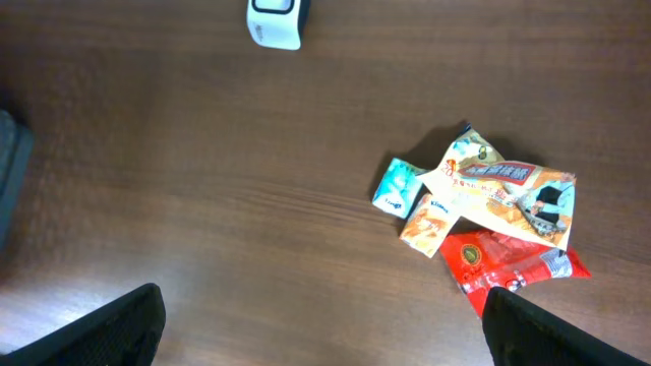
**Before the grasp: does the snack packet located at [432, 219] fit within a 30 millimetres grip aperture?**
No

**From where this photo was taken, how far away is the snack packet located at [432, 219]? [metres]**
0.455

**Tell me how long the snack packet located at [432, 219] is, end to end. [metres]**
0.075

